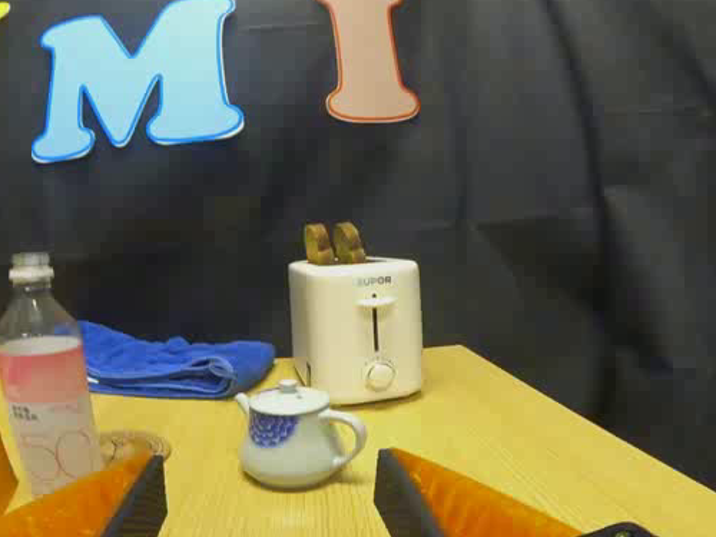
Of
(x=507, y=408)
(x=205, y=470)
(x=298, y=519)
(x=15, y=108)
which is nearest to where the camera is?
(x=298, y=519)

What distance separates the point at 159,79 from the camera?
1.758 feet

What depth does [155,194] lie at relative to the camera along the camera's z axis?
1.821 feet

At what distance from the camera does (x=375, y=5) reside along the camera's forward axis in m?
0.560

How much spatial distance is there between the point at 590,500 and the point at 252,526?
10.00 inches

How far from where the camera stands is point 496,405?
470mm

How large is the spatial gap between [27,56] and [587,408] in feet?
3.519

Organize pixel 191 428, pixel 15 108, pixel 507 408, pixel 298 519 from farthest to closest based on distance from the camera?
1. pixel 15 108
2. pixel 507 408
3. pixel 191 428
4. pixel 298 519

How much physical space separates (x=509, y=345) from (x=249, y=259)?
1.263ft

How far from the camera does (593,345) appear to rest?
620 millimetres

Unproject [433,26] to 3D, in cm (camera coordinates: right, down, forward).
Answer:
(12.5, -38.4, 56.8)

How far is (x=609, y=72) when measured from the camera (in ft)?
1.867

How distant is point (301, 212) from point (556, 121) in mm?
400

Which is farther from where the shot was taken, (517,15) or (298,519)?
(517,15)

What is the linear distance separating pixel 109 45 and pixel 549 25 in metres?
0.660

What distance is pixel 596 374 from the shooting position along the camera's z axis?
624 mm

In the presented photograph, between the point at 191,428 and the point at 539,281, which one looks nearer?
the point at 191,428

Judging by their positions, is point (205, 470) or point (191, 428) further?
point (191, 428)

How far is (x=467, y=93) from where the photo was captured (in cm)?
58.3

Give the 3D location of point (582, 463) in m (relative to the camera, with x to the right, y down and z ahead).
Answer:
(0.206, 0.188, 0.337)

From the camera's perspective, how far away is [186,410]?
0.464 meters

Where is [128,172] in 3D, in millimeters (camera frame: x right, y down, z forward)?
(-303, -149, 547)

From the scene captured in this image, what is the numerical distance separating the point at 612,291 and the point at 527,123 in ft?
0.956
